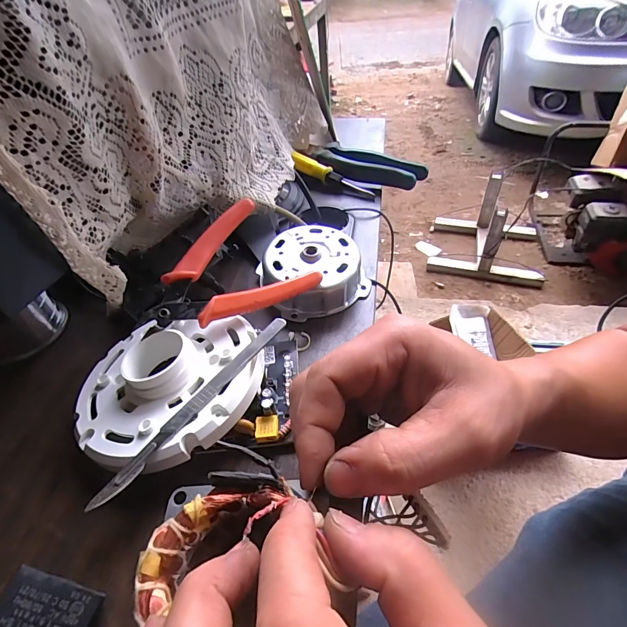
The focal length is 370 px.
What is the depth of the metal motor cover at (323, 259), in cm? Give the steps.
Endpoints: (260, 284), (359, 248)
Actual size: about 8.4 cm
Size in the image = sqrt((359 - 260)^2 + (284 - 248)^2) = 105 px
Distance from the camera = focal length * actual size / size in the image = 370 * 8.4 / 105 = 29.6 cm
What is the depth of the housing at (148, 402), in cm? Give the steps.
Endpoints: (83, 453), (255, 329)
Actual size: about 12.9 cm
Size in the image = sqrt((255 - 83)^2 + (453 - 329)^2) = 212 px
Distance from the camera = focal length * actual size / size in the image = 370 * 12.9 / 212 = 22.5 cm
